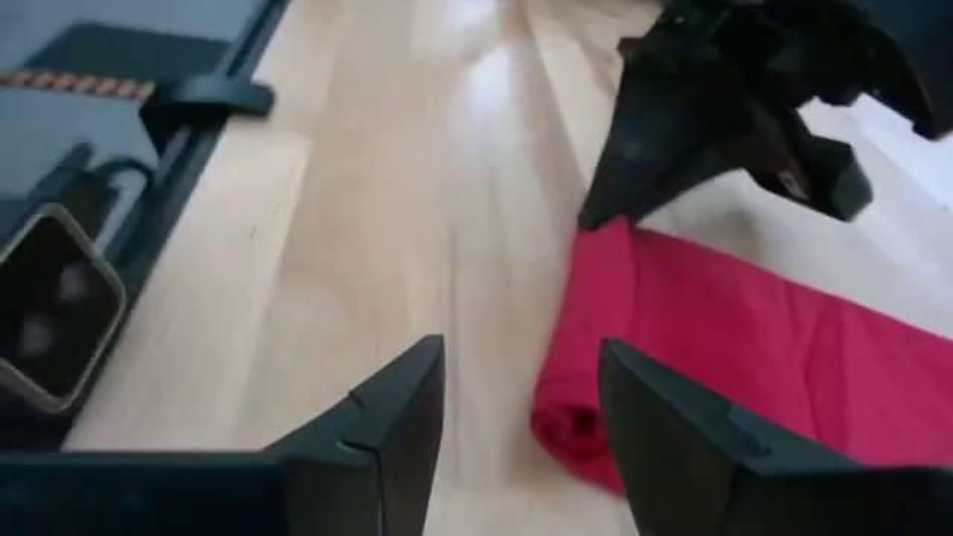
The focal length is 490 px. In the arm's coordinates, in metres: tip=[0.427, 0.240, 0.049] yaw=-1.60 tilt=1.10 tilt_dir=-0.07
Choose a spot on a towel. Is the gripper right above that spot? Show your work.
Towel: pixel (831, 369)
Going straight down, the gripper lands at: (495, 456)
Error right in the picture ≈ 0.139 m
Error up in the picture ≈ 0.040 m
Picture right, in the arm's axes = (cos(yaw), sin(yaw)) = (cos(-1.60), sin(-1.60)) = (-0.029, -1.000)
Picture up, in the arm's axes = (-sin(yaw), cos(yaw)) = (1.000, -0.029)
Move = error right * picture right + error up * picture up = 0.139 * (-0.029, -1.000) + 0.040 * (1.000, -0.029) = (0.036, -0.140) m
Target = tip + move = (0.427, 0.240) + (0.036, -0.140) = (0.463, 0.100) m
Length of the move = sqrt(0.036^2 + (-0.140)^2) = 0.145 m
Lined up (within 0.02 m)? 0.145 >= 0.02, so no
